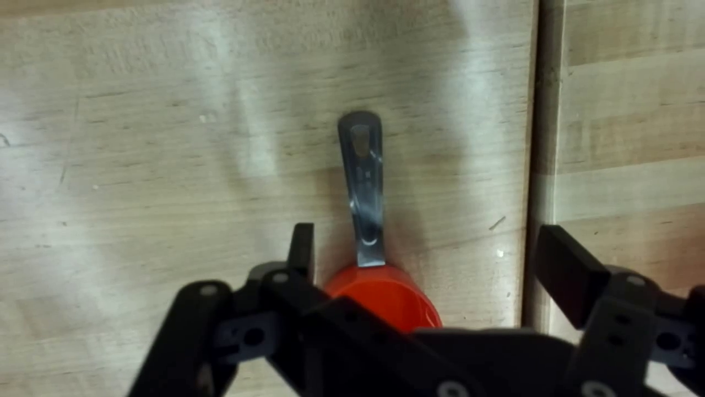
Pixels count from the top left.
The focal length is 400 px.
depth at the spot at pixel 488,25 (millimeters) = 179
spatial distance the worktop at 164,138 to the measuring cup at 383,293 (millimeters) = 127
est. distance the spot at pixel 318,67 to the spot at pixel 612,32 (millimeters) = 134
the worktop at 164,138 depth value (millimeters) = 188
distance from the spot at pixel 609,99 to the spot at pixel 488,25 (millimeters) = 70
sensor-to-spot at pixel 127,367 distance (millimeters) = 230
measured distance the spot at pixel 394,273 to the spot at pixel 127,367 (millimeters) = 164
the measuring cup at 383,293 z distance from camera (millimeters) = 198
